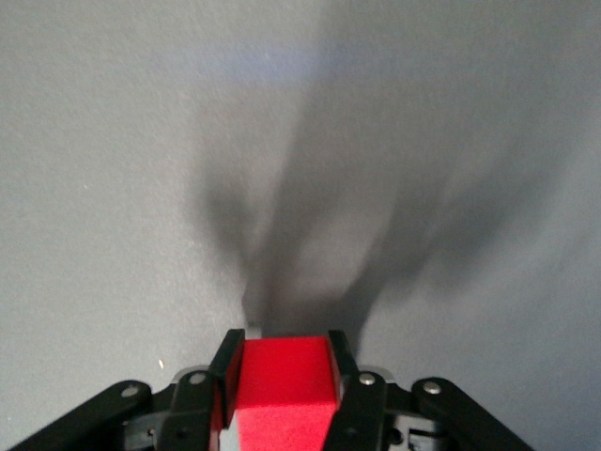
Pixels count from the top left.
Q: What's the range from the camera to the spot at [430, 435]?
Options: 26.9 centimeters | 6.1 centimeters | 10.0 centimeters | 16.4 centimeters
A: 10.0 centimeters
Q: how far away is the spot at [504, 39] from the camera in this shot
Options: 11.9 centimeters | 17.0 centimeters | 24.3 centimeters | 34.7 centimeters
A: 11.9 centimeters
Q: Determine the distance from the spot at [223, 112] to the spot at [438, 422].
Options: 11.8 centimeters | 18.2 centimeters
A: 11.8 centimeters
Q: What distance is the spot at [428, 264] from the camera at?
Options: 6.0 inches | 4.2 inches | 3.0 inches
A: 6.0 inches
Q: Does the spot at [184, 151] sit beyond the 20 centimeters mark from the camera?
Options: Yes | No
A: No
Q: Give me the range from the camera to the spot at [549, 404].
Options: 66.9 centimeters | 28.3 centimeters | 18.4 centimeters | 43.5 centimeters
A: 18.4 centimeters
